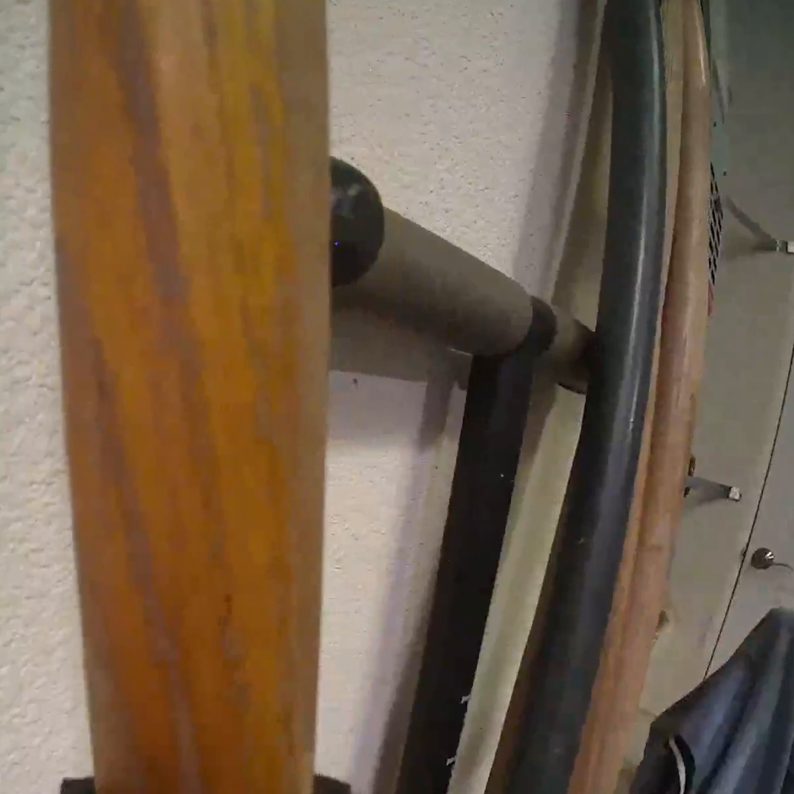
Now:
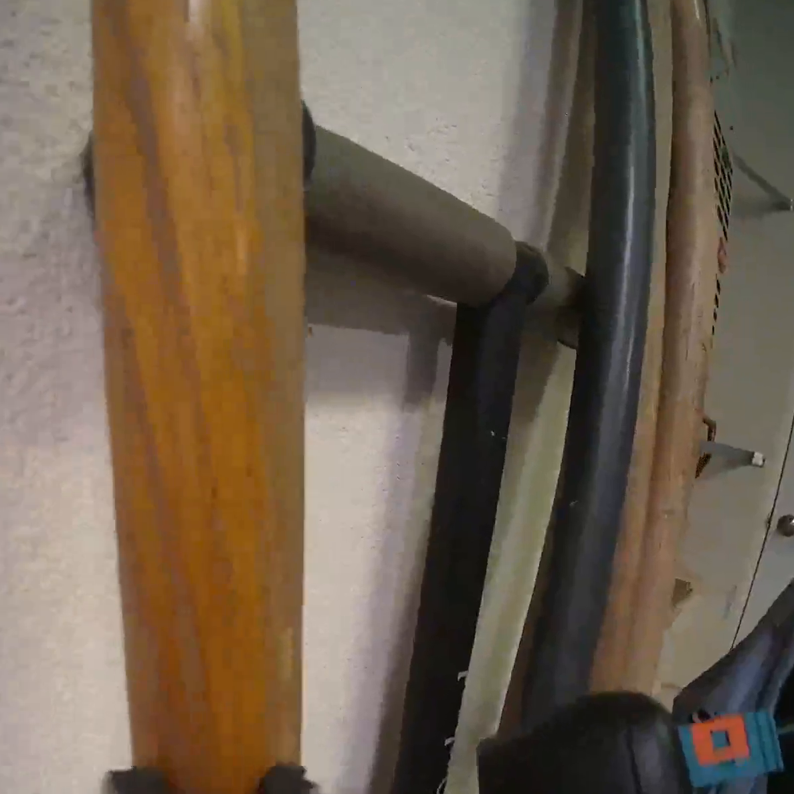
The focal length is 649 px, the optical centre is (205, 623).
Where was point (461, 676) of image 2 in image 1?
[465, 699]
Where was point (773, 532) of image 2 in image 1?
[748, 564]
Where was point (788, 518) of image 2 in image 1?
[763, 551]
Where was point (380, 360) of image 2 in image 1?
[398, 403]
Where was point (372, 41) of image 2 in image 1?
[412, 107]
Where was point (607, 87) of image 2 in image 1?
[620, 152]
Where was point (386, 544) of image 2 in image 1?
[398, 572]
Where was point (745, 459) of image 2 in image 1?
[722, 493]
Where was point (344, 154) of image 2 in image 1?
[400, 228]
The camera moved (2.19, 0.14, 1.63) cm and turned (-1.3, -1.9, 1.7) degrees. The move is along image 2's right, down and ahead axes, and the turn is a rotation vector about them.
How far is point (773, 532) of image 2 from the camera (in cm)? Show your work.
In image 1: (748, 564)
Lens distortion: too large to triangulate
Depth ≈ 190.9 cm
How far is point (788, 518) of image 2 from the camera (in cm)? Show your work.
In image 1: (763, 551)
Lens distortion: too large to triangulate
Depth ≈ 187.0 cm
